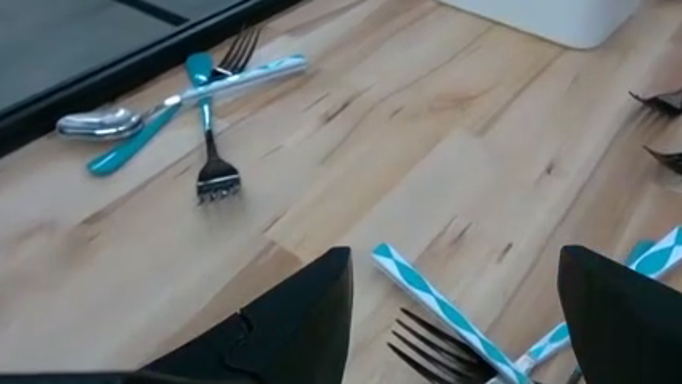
The estimated depth of pixel x=29, y=310 from the camera is 0.29 m.
The estimated depth of pixel x=119, y=45 from the camera is 2.25 m.
The estimated depth of pixel x=645, y=57 from the camera is 0.41 m.
